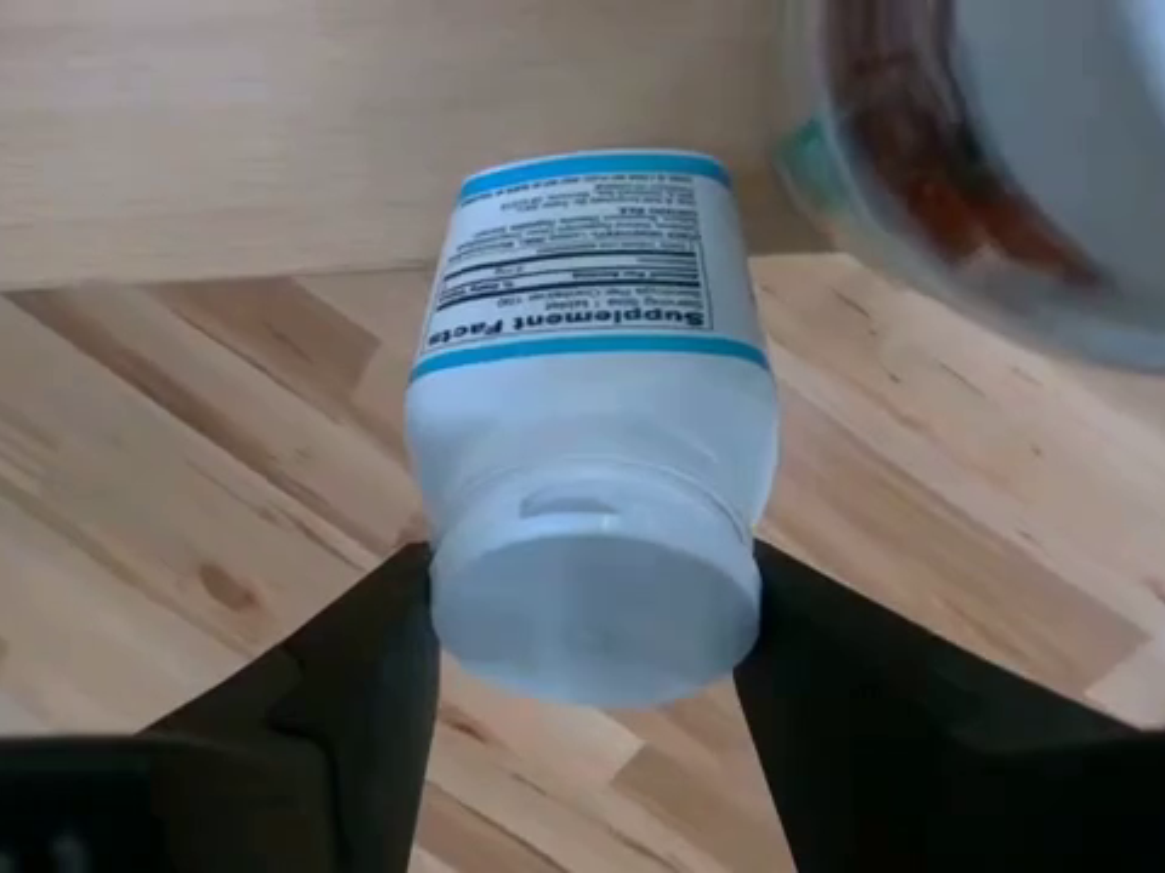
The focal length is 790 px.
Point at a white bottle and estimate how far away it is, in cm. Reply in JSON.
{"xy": [586, 425], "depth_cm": 8.6}
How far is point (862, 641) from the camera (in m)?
0.074
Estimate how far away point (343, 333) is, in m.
0.328
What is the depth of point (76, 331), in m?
0.358
